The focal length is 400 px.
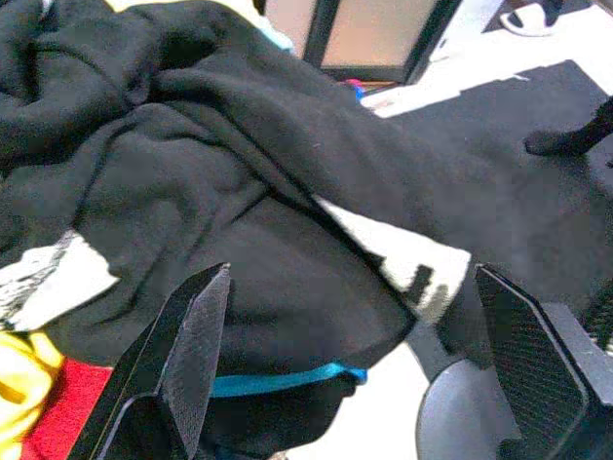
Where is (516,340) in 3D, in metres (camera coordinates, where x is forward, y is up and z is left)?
(0.091, -0.026, -0.049)

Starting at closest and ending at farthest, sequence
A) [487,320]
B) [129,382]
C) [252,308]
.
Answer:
[129,382], [487,320], [252,308]

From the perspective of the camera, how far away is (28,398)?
0.474 ft

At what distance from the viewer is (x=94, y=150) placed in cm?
13.0

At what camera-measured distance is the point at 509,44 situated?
1.255 m

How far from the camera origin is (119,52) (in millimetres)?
129

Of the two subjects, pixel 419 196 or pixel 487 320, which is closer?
pixel 487 320

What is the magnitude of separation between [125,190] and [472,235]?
123 mm

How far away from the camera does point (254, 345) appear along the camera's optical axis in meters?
0.141

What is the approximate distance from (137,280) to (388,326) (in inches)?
3.80

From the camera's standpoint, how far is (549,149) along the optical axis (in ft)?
3.651

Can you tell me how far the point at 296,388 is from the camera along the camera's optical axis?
0.616 ft

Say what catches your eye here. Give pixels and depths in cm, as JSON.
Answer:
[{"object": "black printed garment", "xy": [242, 221], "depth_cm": 15.2}]

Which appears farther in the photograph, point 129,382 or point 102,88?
point 102,88

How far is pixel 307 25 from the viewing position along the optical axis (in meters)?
0.935

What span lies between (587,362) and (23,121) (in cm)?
15.7

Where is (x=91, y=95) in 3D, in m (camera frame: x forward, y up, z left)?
(0.124, 0.043, 0.068)

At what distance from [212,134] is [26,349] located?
110mm
